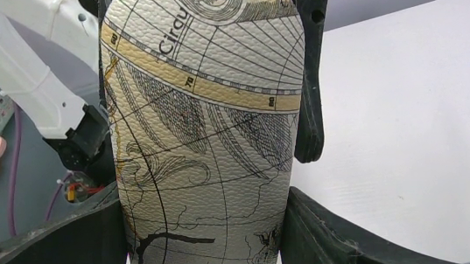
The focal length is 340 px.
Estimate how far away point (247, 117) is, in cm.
9.7
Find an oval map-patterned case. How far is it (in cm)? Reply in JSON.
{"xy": [202, 39], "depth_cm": 8.9}
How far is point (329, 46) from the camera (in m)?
0.619
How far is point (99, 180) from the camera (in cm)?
57.9
